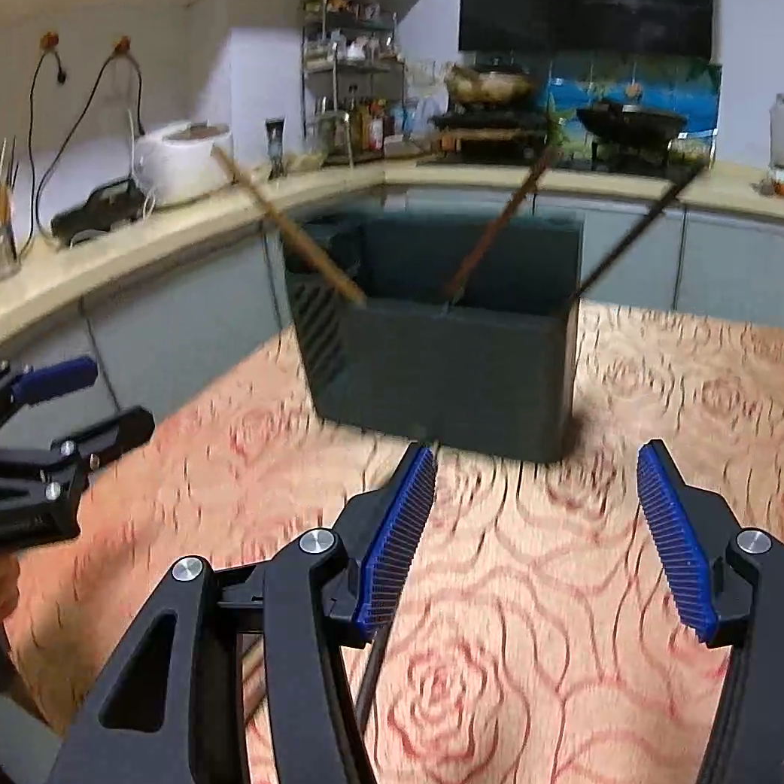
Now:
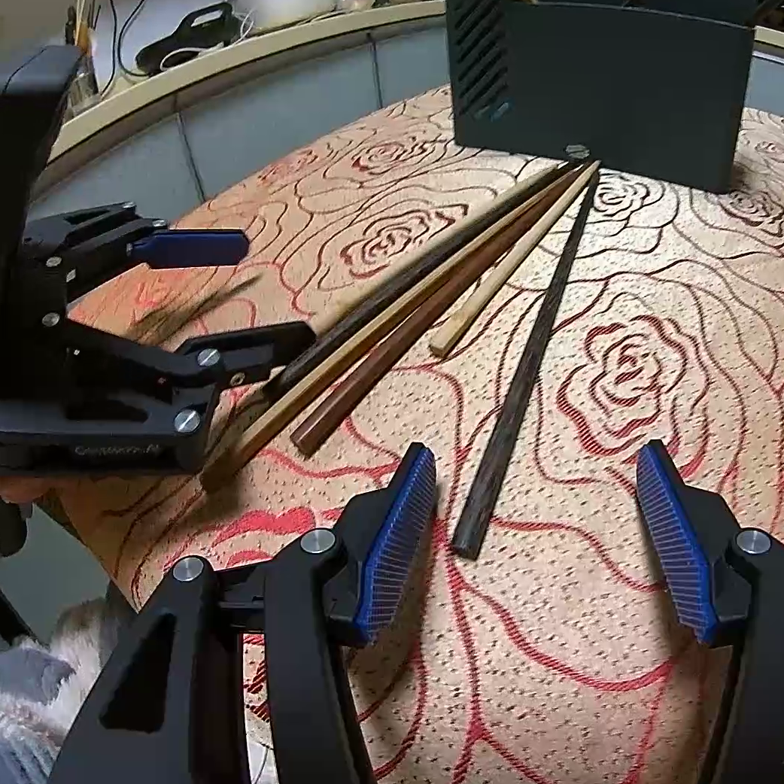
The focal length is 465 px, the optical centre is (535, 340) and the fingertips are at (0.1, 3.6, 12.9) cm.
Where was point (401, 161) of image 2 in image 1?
[270, 443]
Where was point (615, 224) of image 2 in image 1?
[443, 532]
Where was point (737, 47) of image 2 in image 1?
[545, 345]
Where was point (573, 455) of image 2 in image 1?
[399, 758]
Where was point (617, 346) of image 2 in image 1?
[431, 672]
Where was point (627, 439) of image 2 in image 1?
[436, 749]
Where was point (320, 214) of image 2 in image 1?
[205, 511]
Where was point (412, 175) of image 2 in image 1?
[278, 466]
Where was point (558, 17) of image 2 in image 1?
[383, 320]
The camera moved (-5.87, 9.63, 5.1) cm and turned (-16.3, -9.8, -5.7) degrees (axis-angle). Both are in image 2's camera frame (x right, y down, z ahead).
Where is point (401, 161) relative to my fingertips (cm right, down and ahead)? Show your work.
Match in image 1: (270, 443)
Lens distortion: too large to triangulate
Estimated depth ≈ 31.3 cm
Right of the camera ≈ -9.9 cm
Down from the camera ≈ -13.1 cm
Offset = (right, down, depth) − fingertips = (-9.9, -13.1, 31.3) − (0.1, 3.6, 12.9) = (-10.0, -16.7, 18.4) cm
Between the fingers? no
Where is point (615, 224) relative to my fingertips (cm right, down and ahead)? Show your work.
Match in image 1: (443, 532)
Lens distortion: too large to triangulate
Estimated depth ≈ 24.0 cm
Right of the camera ≈ 4.2 cm
Down from the camera ≈ -6.2 cm
Offset = (right, down, depth) − fingertips = (4.2, -6.2, 24.0) − (0.1, 3.6, 12.9) = (4.1, -9.8, 11.1) cm
Between the fingers? no
